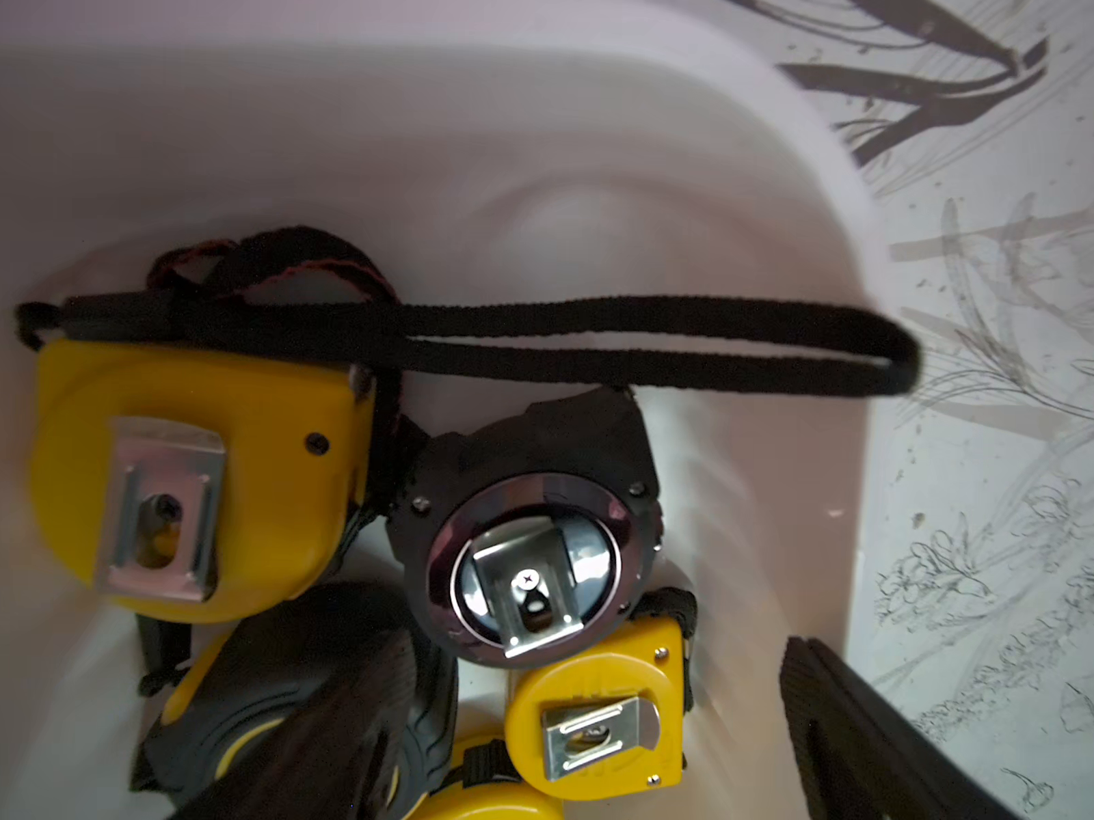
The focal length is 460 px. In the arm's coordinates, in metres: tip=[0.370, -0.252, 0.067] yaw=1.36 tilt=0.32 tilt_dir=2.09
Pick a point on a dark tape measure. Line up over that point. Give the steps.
Dark tape measure: pixel (260, 673)
Going straight down, the gripper lands at: (593, 616)
Gap right in the picture ≈ -0.075 m
Gap up in the picture ≈ -0.009 m
Picture right, in the arm's axes = (cos(yaw), sin(yaw)) = (cos(1.36), sin(1.36)) = (0.209, 0.978)
Picture up, in the arm's axes = (-sin(yaw), cos(yaw)) = (-0.978, 0.209)
Move = gap right * picture right + gap up * picture up = -0.075 * (0.209, 0.978) + (-0.009) * (-0.978, 0.209) = (-0.007, -0.075) m
Goal = tip + move = (0.370, -0.252) + (-0.007, -0.075) = (0.363, -0.327) m
Distance to move = sqrt((-0.007)^2 + (-0.075)^2) = 0.075 m
Lined up to begin with (within 0.02 m)? 0.075 >= 0.02, so no
